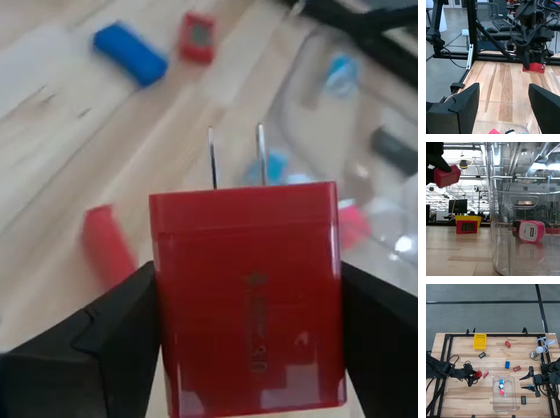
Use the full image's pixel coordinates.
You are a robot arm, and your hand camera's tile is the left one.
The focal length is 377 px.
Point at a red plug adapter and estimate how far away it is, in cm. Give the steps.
Location: (246, 295)
Opposite edges: (161, 307), (340, 293)
Apparent size = sqrt((340 - 161)^2 + (307 - 293)^2) = 180 px
Actual size ≈ 4.3 cm
Distance = focal length * actual size / apparent size = 377 * 4.3 / 180 = 9.0 cm
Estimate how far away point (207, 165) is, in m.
0.322
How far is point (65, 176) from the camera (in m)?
0.261
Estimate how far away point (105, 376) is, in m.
0.061
